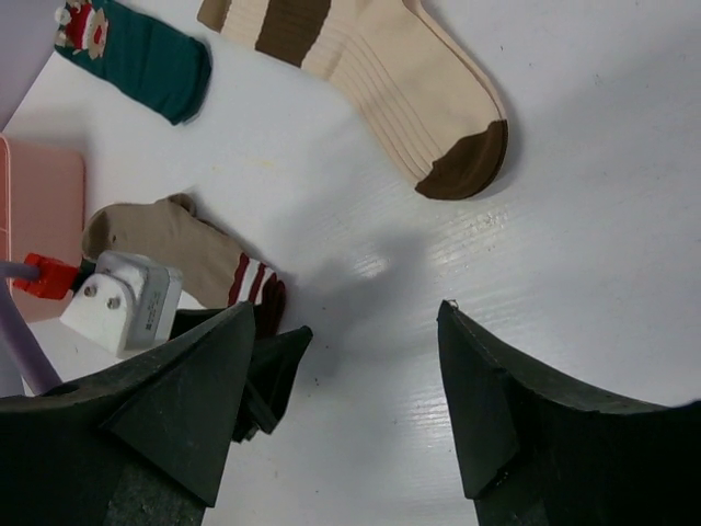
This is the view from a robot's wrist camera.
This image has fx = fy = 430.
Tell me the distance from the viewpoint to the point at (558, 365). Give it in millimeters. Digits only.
256

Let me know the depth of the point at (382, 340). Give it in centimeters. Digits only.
32.3

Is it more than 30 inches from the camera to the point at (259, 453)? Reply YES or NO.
NO

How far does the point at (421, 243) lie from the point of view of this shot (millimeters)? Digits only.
300

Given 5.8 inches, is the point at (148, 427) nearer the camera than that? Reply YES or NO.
YES

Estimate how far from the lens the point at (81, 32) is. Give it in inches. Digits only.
20.0

